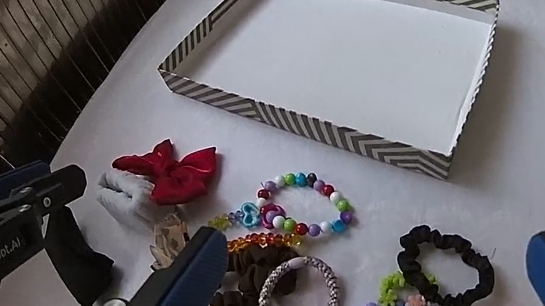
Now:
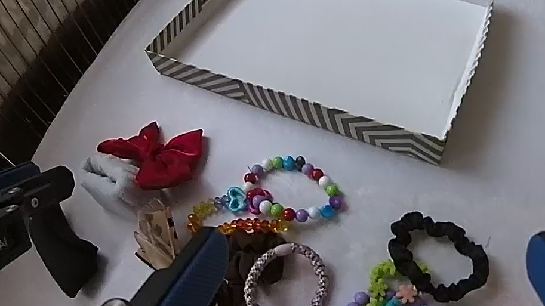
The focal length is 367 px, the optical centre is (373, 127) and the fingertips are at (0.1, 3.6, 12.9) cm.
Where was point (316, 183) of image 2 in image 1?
[328, 198]
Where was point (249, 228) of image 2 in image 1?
[263, 242]
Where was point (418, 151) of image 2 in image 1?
[426, 167]
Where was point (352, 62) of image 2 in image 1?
[360, 81]
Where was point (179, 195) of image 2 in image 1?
[194, 211]
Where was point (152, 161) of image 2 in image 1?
[167, 177]
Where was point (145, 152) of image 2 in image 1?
[160, 168]
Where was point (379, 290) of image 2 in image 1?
[389, 301]
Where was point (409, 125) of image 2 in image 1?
[416, 142]
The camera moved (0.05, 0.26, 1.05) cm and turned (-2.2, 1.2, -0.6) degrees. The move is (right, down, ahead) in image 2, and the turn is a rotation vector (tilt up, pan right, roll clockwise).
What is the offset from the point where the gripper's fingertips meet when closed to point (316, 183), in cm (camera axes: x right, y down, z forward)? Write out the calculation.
Match in image 1: (328, 198)
Lens distortion: small
Without the rotation = (328, 198) rotated by (2.2, -1.2, 0.6) degrees = (320, 183)
Parallax in x = 320 - 316 = 4 px, too small to triangulate
Depth by eye ~ 27.8 cm
Right of the camera = (x - centre x) * depth / focal length = (316 - 373) * 27.8 / 367 = -4.3 cm
Down from the camera = (y - centre y) * depth / focal length = (183 - 127) * 27.8 / 367 = 4.2 cm
Offset = (right, down, depth) - fingertips = (-4.3, 4.2, 27.8) - (0.1, 3.6, 12.9) = (-4.4, 0.6, 14.9) cm
Is that point where the fingertips would close? no
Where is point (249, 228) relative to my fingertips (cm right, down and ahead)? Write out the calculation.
Match in image 1: (263, 242)
Lens distortion: too large to triangulate
Depth by eye ~ 24.0 cm
Right of the camera ~ -8.7 cm
Down from the camera ~ 7.1 cm
Offset = (right, down, depth) - fingertips = (-8.7, 7.1, 24.0) - (0.1, 3.6, 12.9) = (-8.8, 3.5, 11.1) cm
Is that point where the fingertips would close? no
